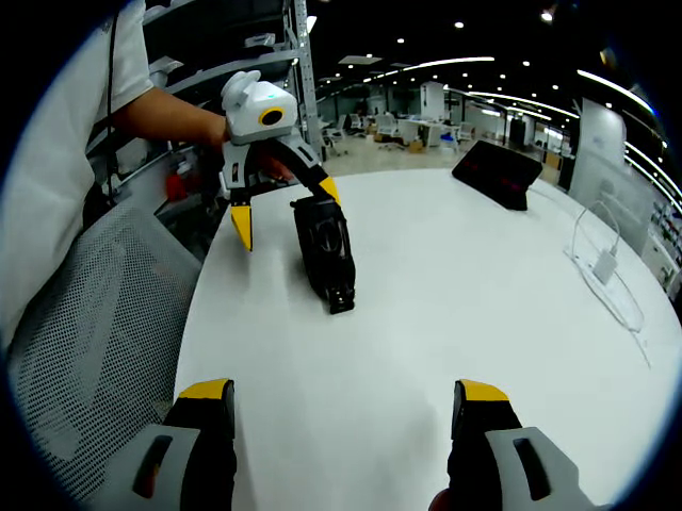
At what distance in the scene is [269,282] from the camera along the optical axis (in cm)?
25.0

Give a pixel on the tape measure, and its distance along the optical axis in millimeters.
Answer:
(325, 250), 196 millimeters

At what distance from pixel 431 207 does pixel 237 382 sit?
38.4 cm

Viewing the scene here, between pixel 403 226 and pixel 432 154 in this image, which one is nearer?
pixel 403 226

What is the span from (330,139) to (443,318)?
186.27 inches

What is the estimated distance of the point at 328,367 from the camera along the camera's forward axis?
0.168 m

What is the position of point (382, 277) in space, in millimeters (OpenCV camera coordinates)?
(41, 6, 243)

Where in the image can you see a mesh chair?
(96, 319)

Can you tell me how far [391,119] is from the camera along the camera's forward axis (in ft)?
13.174

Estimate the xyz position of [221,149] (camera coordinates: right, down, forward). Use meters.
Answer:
(-0.155, -0.154, 0.224)

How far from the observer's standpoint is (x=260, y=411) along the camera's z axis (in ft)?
0.457

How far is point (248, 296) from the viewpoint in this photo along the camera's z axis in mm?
236

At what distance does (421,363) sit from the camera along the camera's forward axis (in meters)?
0.164

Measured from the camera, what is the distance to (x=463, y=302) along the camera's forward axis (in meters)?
0.206

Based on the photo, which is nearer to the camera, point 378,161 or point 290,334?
point 290,334

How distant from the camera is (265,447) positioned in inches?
4.60

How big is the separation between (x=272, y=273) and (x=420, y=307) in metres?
0.173

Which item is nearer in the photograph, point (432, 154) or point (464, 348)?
point (464, 348)

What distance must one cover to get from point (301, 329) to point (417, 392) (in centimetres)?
11.4
